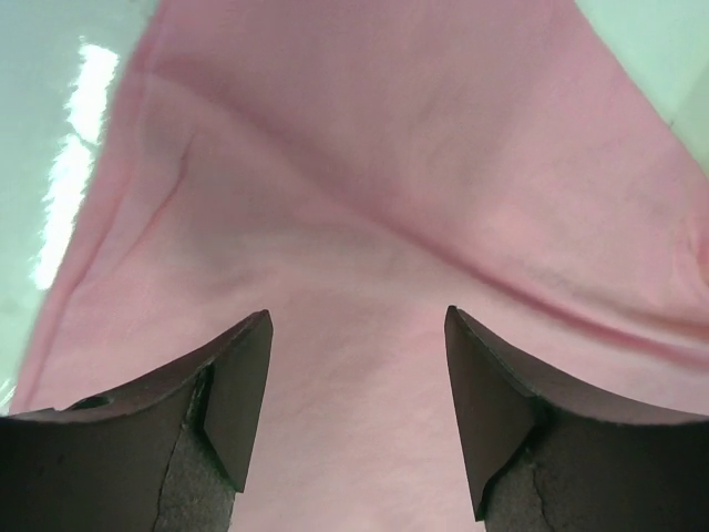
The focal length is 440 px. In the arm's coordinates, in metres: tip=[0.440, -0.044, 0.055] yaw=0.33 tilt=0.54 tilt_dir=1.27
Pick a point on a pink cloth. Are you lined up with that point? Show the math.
Pink cloth: pixel (348, 166)
Going straight down, the gripper lands at: (323, 271)
Offset right in the picture ≈ 0.012 m
Offset up in the picture ≈ 0.044 m
Picture right, in the arm's axes = (cos(yaw), sin(yaw)) = (cos(0.33), sin(0.33)) = (0.946, 0.324)
Picture up, in the arm's axes = (-sin(yaw), cos(yaw)) = (-0.324, 0.946)
Move = offset right * picture right + offset up * picture up = 0.012 * (0.946, 0.324) + 0.044 * (-0.324, 0.946) = (-0.003, 0.046) m
Goal = tip + move = (0.440, -0.044) + (-0.003, 0.046) = (0.437, 0.002) m
Distance to move = sqrt((-0.003)^2 + 0.046^2) = 0.046 m
Lined up (within 0.02 m)? 0.046 >= 0.02, so no
